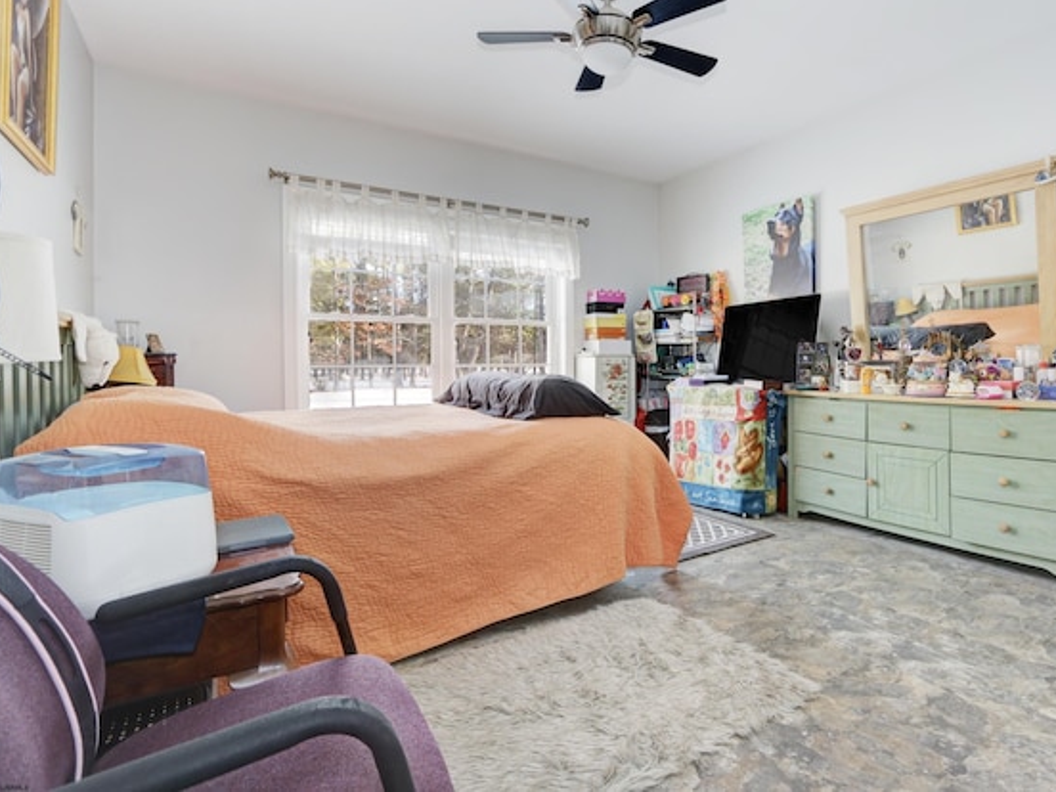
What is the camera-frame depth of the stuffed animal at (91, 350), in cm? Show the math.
Edge pixels: (79, 313), (92, 388)
Actual span across the view: about 30.2 cm
Span in pixels = sqrt((92 - 79)^2 + (388 - 313)^2) = 76 px
Focal length: about 570 px
Depth = focal length * actual span / span in pixels = 570 * 30.2 / 76 = 226.5 cm
